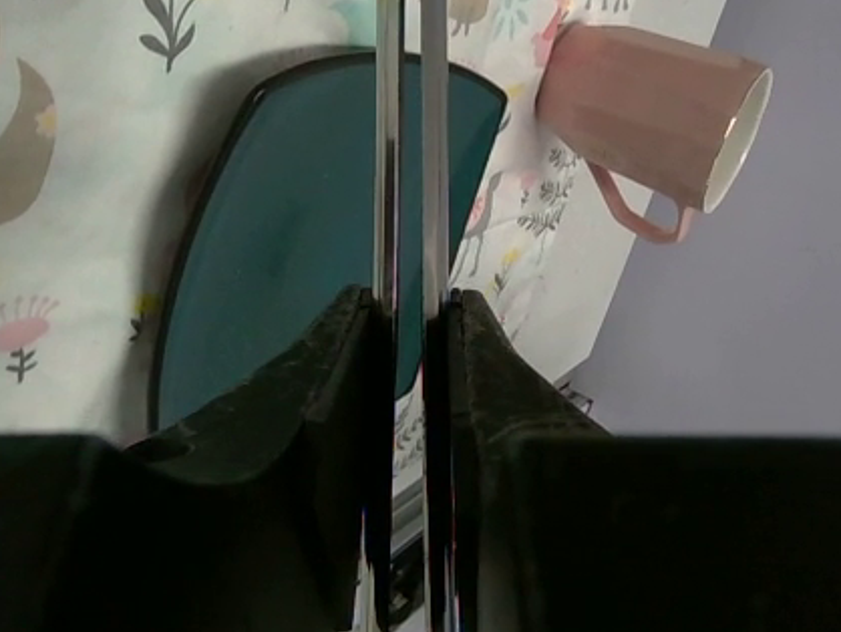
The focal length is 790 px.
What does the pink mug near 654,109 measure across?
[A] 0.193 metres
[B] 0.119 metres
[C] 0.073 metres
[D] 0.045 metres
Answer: [B] 0.119 metres
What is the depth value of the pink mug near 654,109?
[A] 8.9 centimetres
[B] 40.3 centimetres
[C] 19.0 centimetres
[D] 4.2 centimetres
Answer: [B] 40.3 centimetres
